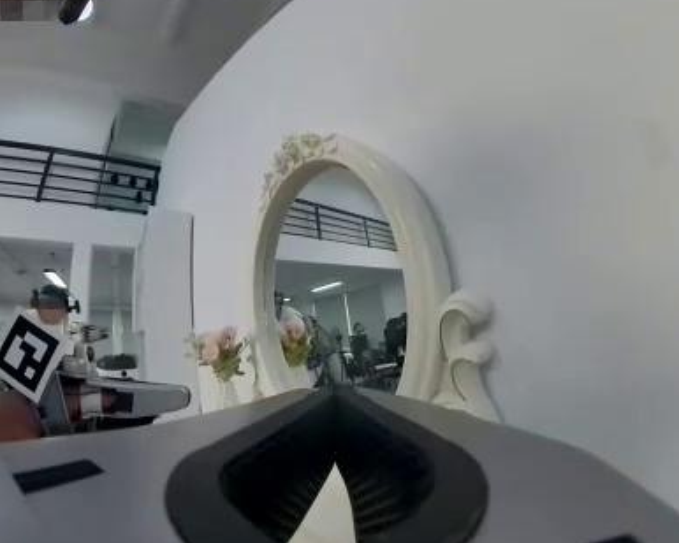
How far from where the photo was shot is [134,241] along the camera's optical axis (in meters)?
2.742

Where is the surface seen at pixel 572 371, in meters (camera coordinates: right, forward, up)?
(0.270, 0.242, -0.120)

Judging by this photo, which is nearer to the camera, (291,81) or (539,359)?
(539,359)

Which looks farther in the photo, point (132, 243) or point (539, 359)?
point (132, 243)

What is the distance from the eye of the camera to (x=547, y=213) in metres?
0.270

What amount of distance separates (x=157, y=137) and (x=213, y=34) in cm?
209.2

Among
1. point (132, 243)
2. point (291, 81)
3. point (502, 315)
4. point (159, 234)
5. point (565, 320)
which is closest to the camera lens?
point (565, 320)

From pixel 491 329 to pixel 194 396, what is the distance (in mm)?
1393

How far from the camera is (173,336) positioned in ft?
3.895

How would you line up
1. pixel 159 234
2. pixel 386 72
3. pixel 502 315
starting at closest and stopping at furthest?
pixel 502 315, pixel 386 72, pixel 159 234

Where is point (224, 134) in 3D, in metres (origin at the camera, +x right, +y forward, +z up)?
(-0.552, 1.115, 0.651)

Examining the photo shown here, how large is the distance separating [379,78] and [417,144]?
0.646ft

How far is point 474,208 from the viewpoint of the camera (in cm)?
33.8

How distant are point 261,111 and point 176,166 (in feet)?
5.735

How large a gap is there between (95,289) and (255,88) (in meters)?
3.273

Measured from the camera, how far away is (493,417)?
0.949 feet

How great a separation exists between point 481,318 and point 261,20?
17.181 feet

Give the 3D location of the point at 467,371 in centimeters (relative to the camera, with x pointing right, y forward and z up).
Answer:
(15.6, 30.1, -12.5)

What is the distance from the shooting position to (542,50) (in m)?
0.246

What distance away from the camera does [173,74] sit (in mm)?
3480

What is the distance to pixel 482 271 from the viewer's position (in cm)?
32.9

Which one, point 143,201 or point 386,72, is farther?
point 143,201

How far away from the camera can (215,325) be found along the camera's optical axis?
1.026m
